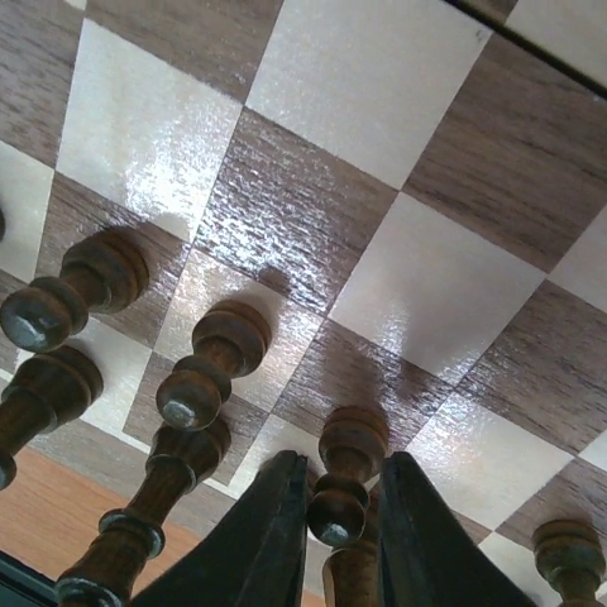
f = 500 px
Operator: Work out how much the end effector should move sideways and vertically to point at the dark brown pawn located at x=104, y=271. Measure in centimeters.
Robot: 4.7 cm to the left, then 3.4 cm up
Operator: Work out how much the end effector should move sideways and vertically to point at the dark turned chessman located at x=233, y=334. Measure in centimeters.
Robot: 2.2 cm to the left, then 2.3 cm up
Operator: If the end effector travels 3 cm straight along where it's pointed, does it stop short of the dark brown pawn located at x=104, y=271?
Robot: nope
Operator: Along the line the hand is pointing, how far ahead of the fingertips does the dark turned chessman located at x=233, y=334 lie (centimeters)?
Robot: approximately 1.2 cm
